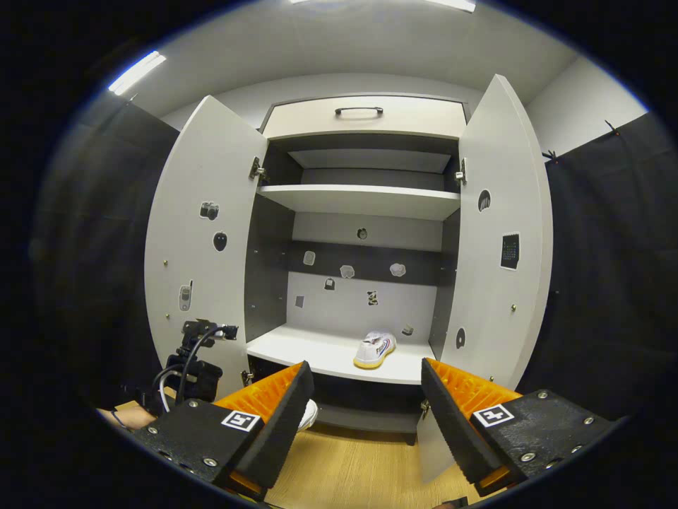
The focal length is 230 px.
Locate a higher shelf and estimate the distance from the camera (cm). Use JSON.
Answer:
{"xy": [361, 199], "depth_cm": 53.6}

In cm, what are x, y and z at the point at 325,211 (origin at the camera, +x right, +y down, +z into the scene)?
(-4.8, -16.2, 74.5)

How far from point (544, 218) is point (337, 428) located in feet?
2.453

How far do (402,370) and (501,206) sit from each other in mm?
471

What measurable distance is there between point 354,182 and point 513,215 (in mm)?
603

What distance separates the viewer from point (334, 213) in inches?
29.79

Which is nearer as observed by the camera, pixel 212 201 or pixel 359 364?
pixel 212 201

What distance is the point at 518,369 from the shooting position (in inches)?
5.41

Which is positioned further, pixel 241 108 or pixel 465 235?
pixel 241 108

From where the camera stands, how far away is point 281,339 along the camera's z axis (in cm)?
62.6

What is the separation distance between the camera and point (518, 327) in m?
0.158

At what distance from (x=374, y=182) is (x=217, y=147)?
1.684ft

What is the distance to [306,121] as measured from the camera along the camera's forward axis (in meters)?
0.495

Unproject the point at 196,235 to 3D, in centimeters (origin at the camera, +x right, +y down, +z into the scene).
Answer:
(-26.6, -4.2, 35.7)

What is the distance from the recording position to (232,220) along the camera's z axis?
0.457m

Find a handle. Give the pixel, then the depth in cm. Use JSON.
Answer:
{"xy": [359, 109], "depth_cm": 46.0}

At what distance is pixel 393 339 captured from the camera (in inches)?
23.99

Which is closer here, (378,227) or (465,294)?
(465,294)

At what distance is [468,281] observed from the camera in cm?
33.4
